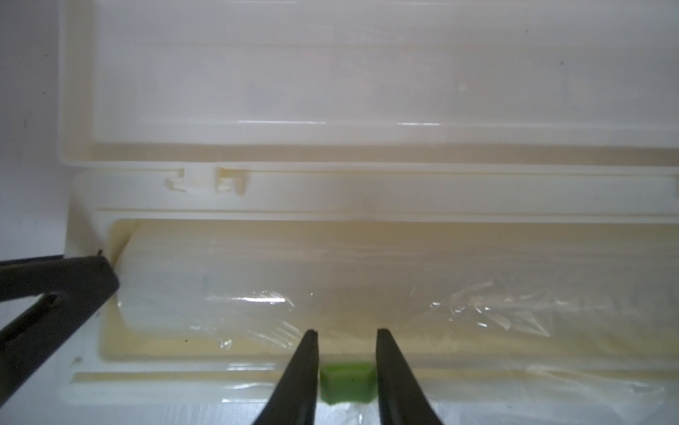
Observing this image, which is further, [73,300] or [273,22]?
[273,22]

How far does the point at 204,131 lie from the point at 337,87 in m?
0.061

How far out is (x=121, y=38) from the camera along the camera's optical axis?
0.102 m

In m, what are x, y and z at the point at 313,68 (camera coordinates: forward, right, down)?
(0.107, -0.013, -0.059)

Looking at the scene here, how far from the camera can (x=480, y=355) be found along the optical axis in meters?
0.106

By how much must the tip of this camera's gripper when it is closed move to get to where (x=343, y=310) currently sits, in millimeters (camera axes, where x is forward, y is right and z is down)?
(12, 0, -9)

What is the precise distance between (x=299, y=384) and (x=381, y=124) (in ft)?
0.320

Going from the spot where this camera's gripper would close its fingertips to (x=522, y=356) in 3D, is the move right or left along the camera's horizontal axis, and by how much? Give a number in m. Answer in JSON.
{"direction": "right", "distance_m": 0.080}

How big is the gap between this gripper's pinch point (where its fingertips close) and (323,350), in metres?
0.013

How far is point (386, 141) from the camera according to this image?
104 millimetres

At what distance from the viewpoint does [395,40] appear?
0.349ft

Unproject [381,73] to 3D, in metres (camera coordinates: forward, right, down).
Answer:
(0.107, 0.018, -0.057)

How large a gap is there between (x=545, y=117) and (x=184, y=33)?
0.165m

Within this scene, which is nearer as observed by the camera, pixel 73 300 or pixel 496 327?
pixel 73 300

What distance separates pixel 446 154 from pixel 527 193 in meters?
0.040

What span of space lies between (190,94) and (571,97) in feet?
0.559

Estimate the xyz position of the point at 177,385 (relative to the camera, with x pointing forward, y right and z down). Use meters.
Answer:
(0.100, -0.069, 0.069)

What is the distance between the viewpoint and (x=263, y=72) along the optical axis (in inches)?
4.18

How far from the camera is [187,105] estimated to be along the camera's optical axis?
10.6 centimetres

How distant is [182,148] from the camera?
0.333 ft

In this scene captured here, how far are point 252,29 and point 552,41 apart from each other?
0.133 metres

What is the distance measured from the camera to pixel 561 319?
0.354 ft

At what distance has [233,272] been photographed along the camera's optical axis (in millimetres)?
104

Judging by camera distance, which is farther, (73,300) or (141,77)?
(141,77)
